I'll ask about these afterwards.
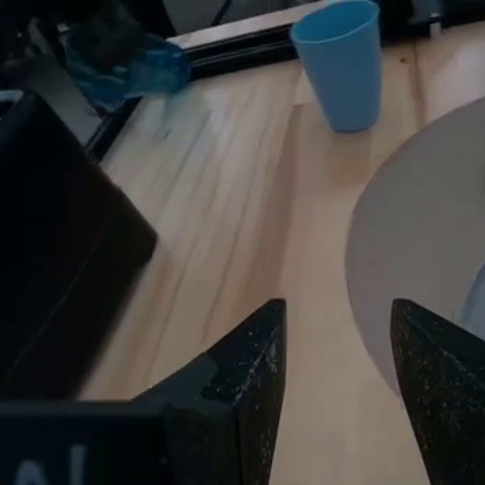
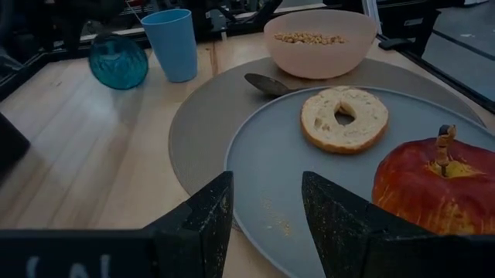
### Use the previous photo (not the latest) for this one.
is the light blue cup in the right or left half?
right

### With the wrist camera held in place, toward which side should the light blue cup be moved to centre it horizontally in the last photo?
right

